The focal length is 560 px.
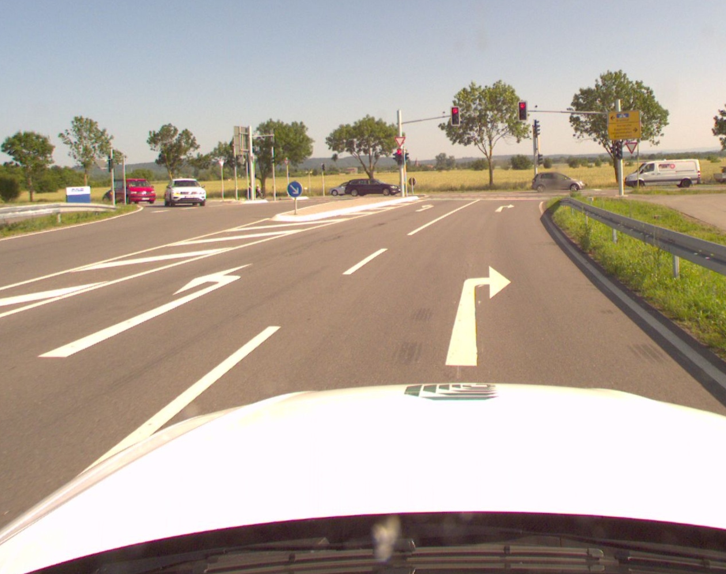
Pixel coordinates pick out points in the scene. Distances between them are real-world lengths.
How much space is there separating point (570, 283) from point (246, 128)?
42.8 m

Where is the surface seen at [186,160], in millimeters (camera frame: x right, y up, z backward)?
(-22936, 16676, -76036)

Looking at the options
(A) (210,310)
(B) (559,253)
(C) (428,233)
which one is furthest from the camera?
(C) (428,233)

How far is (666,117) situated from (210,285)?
59.7 metres

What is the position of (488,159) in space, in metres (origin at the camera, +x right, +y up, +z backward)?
(14.33, 13.97, -60.83)

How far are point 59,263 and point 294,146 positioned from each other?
202ft

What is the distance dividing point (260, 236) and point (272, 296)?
26.3 ft

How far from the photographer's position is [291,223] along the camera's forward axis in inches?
761

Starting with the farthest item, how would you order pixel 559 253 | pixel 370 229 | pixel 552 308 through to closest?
pixel 370 229 > pixel 559 253 > pixel 552 308

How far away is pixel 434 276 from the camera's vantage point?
8.54 meters

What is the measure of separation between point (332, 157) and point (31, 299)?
199 ft

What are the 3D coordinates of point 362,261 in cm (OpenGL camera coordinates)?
(3, 45, -1009)

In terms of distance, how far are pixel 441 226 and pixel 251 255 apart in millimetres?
7229

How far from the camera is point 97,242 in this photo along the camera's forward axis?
15099 millimetres

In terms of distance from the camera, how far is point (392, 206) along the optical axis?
28.8 meters

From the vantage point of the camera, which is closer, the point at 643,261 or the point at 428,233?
the point at 643,261

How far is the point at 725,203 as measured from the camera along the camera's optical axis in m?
26.5

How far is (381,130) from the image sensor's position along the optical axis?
2497 inches

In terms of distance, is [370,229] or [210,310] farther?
[370,229]

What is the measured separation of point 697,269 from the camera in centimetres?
650

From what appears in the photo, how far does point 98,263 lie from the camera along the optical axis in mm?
11112

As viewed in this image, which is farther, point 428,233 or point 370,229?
point 370,229

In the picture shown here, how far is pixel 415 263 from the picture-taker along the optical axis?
32.1 feet
